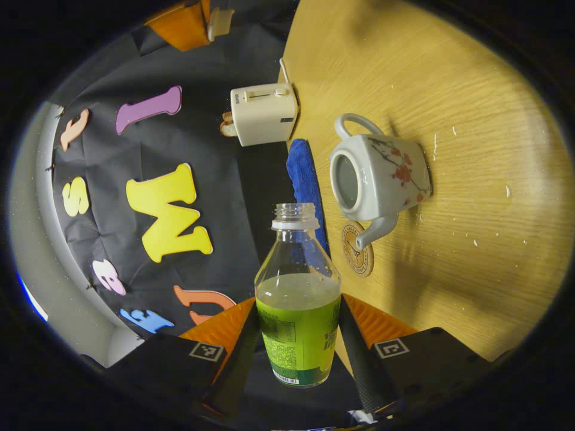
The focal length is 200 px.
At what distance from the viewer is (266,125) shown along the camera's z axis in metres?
0.37

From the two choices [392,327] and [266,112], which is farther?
[266,112]

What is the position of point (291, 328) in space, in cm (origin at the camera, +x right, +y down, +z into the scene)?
(0.1, 7.5, 9.3)

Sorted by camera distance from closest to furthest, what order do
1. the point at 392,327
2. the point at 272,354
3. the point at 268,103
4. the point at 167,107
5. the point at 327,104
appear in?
the point at 392,327
the point at 272,354
the point at 327,104
the point at 268,103
the point at 167,107

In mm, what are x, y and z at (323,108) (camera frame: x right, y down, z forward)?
(53, -188, 244)

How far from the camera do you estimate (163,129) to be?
17.76 inches

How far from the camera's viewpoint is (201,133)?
1.568ft

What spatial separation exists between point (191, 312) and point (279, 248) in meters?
0.77

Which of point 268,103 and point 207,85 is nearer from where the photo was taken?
point 268,103

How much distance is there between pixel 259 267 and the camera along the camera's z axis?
583 mm

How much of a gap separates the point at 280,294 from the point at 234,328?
3.7 centimetres

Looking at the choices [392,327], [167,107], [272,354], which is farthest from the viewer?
[167,107]

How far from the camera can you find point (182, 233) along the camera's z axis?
20.93 inches

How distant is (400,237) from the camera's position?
0.15 metres

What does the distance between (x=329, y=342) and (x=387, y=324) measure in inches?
1.80

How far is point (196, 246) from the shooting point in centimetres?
54.8

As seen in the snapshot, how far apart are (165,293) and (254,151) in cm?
69.3

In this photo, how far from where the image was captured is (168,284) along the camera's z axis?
57.7 centimetres

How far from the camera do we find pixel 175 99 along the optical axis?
0.42 m

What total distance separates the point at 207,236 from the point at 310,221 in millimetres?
511

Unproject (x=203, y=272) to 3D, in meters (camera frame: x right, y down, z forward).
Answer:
(-0.286, 0.219, 0.574)

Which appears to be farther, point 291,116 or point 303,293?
point 291,116

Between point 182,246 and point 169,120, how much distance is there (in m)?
0.47
